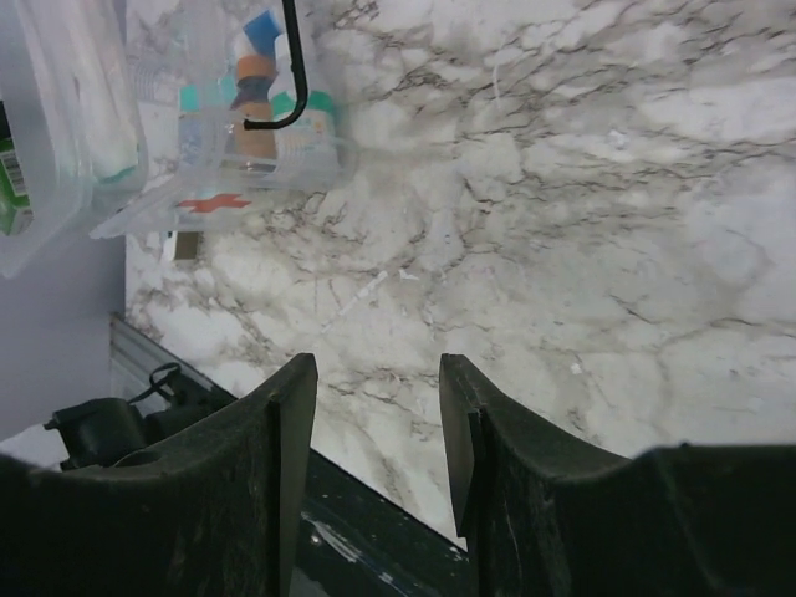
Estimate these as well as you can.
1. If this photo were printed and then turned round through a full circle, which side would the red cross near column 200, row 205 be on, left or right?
Left.
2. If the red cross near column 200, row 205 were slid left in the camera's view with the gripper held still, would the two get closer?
No.
